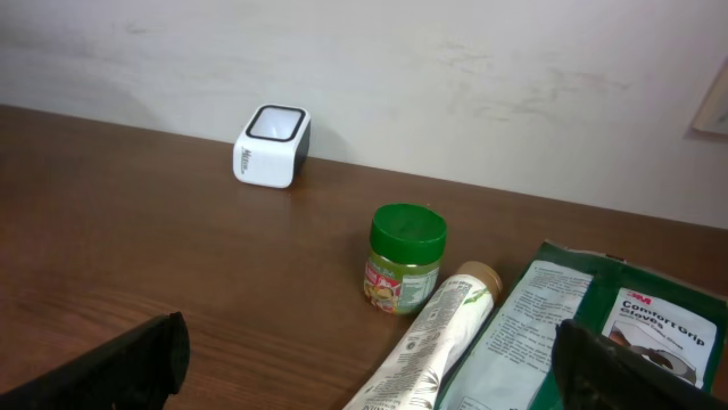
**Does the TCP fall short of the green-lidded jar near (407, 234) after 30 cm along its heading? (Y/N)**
N

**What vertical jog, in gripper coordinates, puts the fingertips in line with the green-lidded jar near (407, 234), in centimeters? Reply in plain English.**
In the end effector's frame, the vertical correction needed to align with the green-lidded jar near (407, 234) is 7.9 cm down.

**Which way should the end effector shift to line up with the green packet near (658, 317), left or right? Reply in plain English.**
Measured against the claw, the green packet near (658, 317) lies right.

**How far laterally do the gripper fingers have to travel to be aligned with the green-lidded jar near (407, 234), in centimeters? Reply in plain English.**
The off-center distance of the green-lidded jar near (407, 234) from the gripper centerline is 3.8 cm right.

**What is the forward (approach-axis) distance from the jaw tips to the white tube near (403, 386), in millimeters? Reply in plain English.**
The axial distance from the jaws to the white tube near (403, 386) is 95 mm.

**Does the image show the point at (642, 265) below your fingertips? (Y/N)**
N.

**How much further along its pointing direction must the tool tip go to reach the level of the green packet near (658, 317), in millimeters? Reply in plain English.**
Along where the gripper points, the separation between its tips and the green packet near (658, 317) is 141 mm.

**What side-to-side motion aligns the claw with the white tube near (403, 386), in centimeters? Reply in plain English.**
The side offset from the fingertips to the white tube near (403, 386) works out to 2.7 cm right.

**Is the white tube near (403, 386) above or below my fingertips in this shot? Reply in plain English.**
The white tube near (403, 386) appears below the fingertips in the shot.

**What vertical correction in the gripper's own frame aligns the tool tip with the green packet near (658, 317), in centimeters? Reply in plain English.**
The up/down move of the end effector in its own frame that lines it up with the green packet near (658, 317) is 11.7 cm down.

